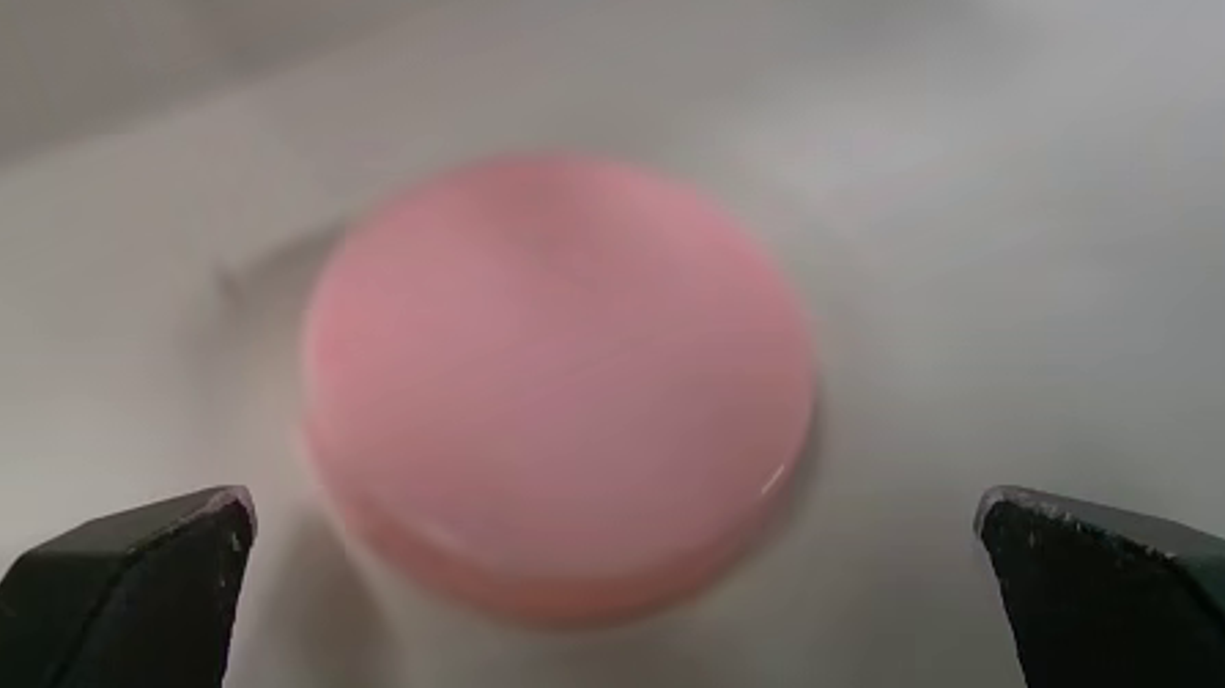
teleop here, will the sponge fit between the pads at 3 centimeters open? Write 1 for yes and 0 for no.
0
